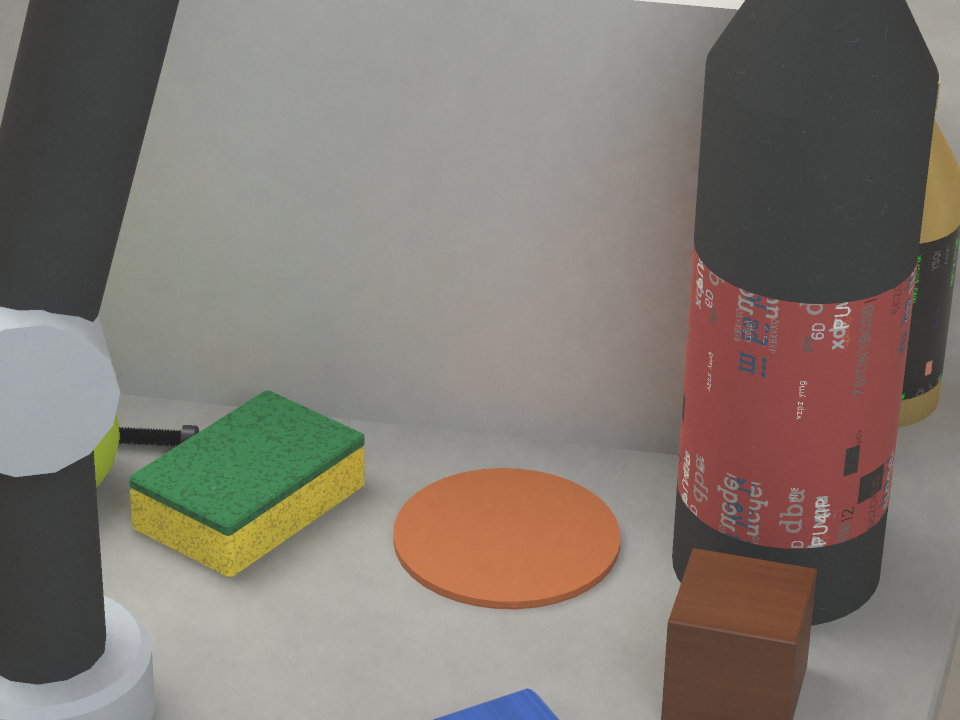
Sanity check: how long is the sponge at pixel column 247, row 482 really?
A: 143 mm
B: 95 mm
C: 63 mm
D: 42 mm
B: 95 mm

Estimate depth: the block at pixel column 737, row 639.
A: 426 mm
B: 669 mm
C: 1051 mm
C: 1051 mm

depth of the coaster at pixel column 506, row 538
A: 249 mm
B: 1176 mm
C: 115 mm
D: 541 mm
B: 1176 mm

